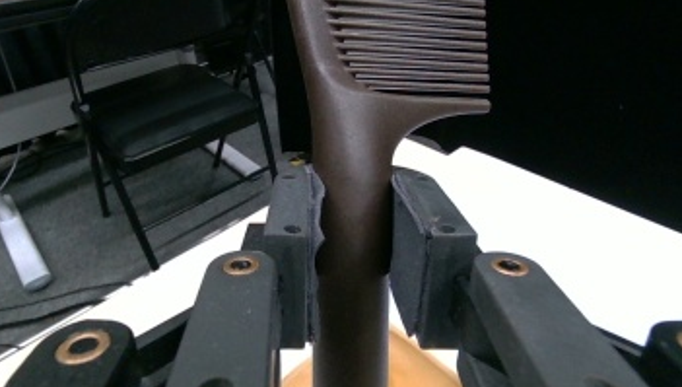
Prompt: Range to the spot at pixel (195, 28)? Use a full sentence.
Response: From the viewpoint of this photo, the spot at pixel (195, 28) is 935mm away.

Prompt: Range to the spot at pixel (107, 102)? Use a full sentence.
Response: From the viewpoint of this photo, the spot at pixel (107, 102) is 1086mm away.

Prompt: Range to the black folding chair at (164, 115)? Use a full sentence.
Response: From the viewpoint of this photo, the black folding chair at (164, 115) is 1033mm away.

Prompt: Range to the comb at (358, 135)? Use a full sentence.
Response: From the viewpoint of this photo, the comb at (358, 135) is 102mm away.

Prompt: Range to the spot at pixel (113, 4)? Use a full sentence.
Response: From the viewpoint of this photo, the spot at pixel (113, 4) is 795mm away.

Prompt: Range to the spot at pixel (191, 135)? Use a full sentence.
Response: From the viewpoint of this photo, the spot at pixel (191, 135) is 1023mm away.

